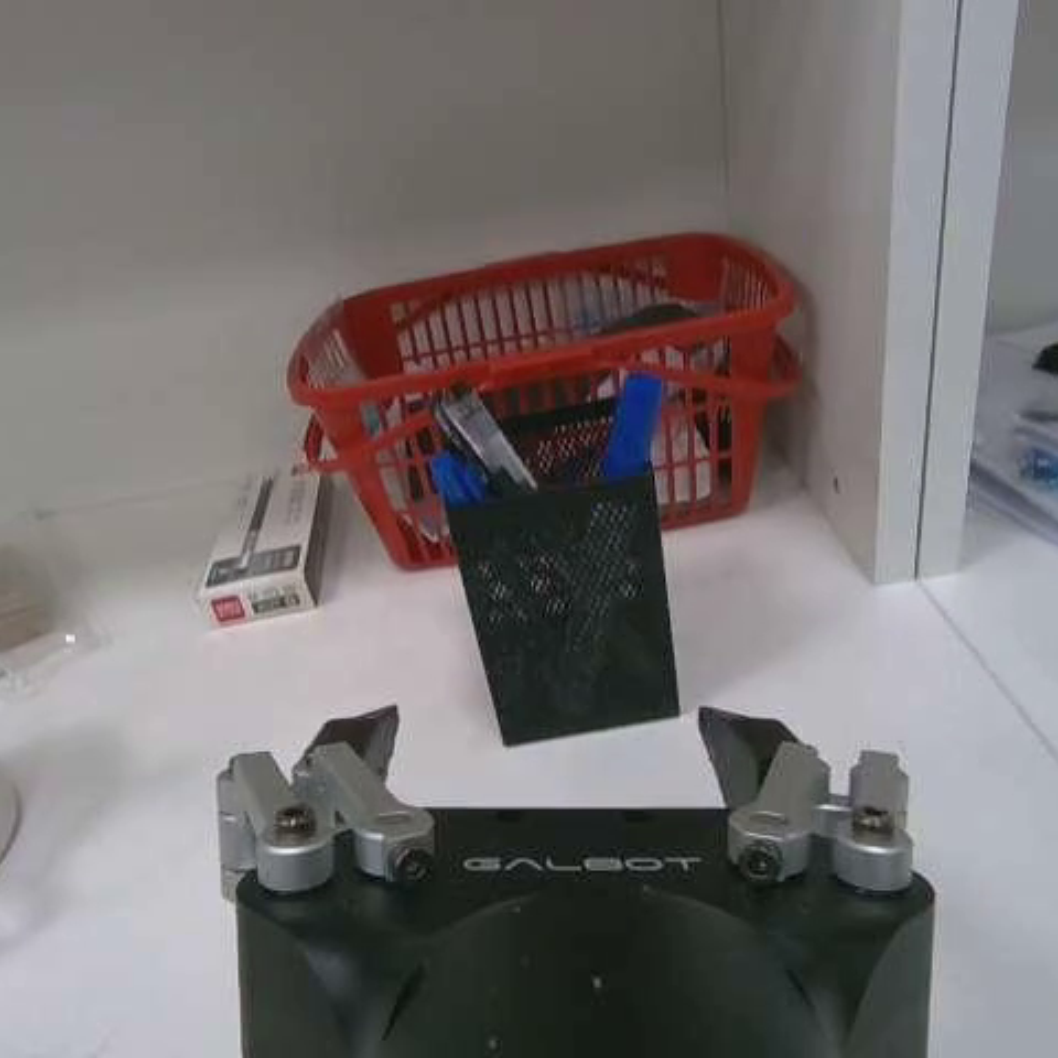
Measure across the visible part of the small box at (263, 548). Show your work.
Physical size ≈ 5.9 cm
Edge pixels: (217, 544), (323, 554)
Apparent size = √((323 - 217)² + (554 - 544)²) = 106 px
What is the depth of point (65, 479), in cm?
57.1
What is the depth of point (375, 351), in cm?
51.6
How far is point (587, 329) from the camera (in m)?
0.52
